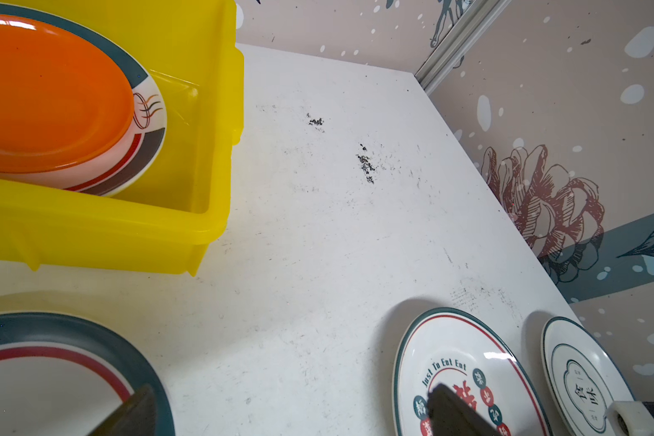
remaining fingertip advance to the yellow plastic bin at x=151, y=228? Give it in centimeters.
7.0 cm
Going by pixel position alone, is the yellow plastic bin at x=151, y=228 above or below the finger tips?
above
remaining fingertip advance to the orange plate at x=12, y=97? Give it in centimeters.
17.4 cm
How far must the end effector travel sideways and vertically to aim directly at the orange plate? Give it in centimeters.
20.7 cm left / 8.0 cm up
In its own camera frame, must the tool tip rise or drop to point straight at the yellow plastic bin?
up
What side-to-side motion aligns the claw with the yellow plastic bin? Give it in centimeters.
6.9 cm left
